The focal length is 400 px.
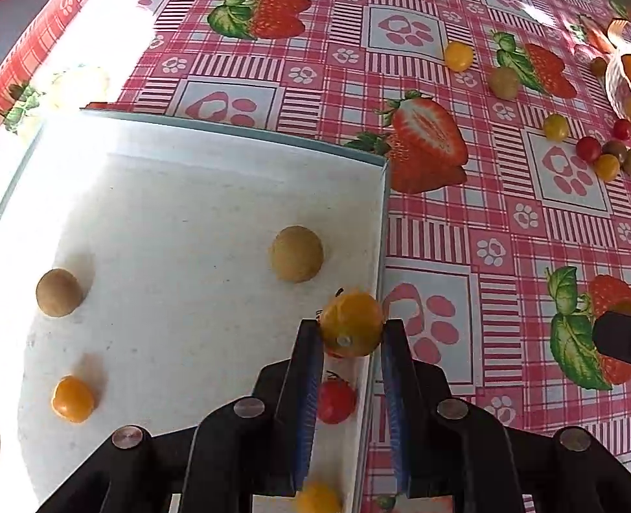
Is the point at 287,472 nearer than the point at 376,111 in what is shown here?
Yes

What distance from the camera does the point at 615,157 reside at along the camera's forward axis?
23.6 centimetres

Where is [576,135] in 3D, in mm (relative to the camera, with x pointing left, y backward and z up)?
(-211, -265, 96)

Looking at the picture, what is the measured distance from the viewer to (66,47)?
235mm

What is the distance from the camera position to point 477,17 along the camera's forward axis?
31.4 centimetres

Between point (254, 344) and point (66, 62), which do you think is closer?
point (254, 344)

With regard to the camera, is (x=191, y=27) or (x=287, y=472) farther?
(x=191, y=27)

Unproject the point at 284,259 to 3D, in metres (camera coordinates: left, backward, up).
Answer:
(0.014, -0.185, -0.001)

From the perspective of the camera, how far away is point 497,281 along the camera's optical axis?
0.694ft

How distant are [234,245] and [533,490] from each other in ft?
0.58

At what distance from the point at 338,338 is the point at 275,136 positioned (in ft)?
0.39

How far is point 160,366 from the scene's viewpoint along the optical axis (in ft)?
0.58

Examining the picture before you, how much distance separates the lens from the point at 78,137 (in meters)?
0.21

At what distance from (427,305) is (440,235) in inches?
1.68

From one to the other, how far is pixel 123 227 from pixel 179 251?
38 millimetres

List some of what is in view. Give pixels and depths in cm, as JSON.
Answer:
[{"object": "small orange fruit", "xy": [350, 323], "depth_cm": 11.2}, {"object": "white tray", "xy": [194, 150], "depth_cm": 21.4}, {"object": "red tomato", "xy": [336, 401], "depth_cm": 16.7}]

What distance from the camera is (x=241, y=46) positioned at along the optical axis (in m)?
0.27

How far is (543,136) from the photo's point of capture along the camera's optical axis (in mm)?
259
